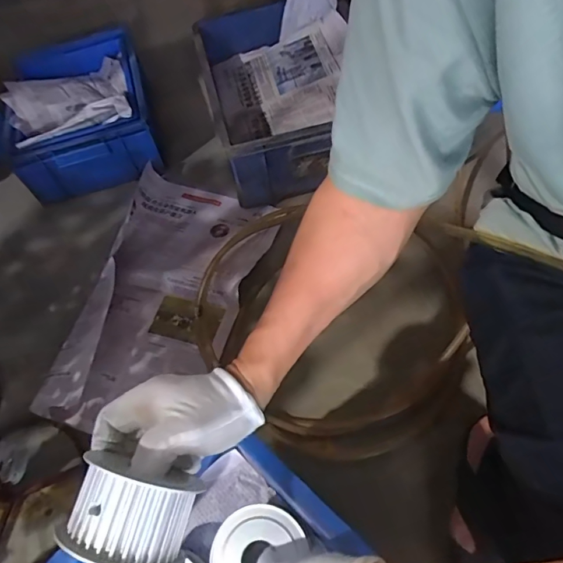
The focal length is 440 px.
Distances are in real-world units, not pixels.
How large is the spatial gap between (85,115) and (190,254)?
0.345 metres

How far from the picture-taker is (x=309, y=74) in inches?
38.04

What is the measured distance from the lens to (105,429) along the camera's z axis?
32.3cm

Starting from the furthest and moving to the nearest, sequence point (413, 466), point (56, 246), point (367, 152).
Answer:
point (56, 246), point (413, 466), point (367, 152)

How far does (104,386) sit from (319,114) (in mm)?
660

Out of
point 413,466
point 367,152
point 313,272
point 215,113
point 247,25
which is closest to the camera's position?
point 367,152

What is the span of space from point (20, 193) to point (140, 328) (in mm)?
427

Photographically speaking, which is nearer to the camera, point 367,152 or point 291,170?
point 367,152

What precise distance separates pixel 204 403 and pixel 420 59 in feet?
0.854

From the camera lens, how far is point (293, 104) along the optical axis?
937mm

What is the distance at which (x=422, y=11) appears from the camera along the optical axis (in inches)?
8.58

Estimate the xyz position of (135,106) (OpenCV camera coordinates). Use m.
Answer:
(-0.300, -0.358, 0.894)

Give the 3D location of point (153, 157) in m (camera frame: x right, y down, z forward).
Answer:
(-0.267, -0.259, 0.908)

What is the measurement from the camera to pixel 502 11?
0.656 ft

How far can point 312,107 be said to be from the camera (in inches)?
36.15

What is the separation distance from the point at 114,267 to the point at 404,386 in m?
0.530

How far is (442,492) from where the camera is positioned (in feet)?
1.954

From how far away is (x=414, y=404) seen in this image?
0.653 metres

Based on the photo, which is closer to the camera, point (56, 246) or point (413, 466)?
point (413, 466)

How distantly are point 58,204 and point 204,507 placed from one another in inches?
27.87

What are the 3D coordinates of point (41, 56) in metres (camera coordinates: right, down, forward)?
(-0.535, -0.501, 0.963)

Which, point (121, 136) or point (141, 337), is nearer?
point (141, 337)

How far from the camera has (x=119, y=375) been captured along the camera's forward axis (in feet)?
2.377
